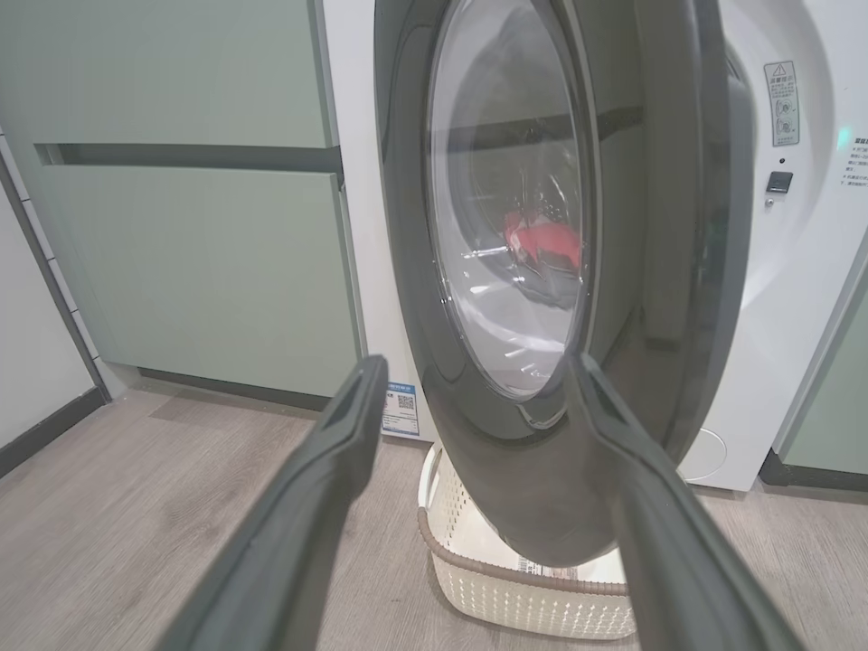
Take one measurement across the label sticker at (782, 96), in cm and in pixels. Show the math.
Physical span ≈ 8.3 cm
Endpoints: (778, 62), (788, 145)
Span in pixels = √((788 − 778)² + (145 − 62)²) = 84 px
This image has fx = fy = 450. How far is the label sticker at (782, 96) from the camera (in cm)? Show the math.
Distance = focal length × physical span ÷ span in pixels = 450 × 8.3 ÷ 84 = 44.5 cm
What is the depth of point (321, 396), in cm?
83.2
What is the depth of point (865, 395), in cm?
59.5
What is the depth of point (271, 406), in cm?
93.1
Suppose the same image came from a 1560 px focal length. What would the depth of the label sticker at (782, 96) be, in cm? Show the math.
Distance = focal length × physical span ÷ span in pixels = 1560 × 8.3 ÷ 84 = 154.1 cm
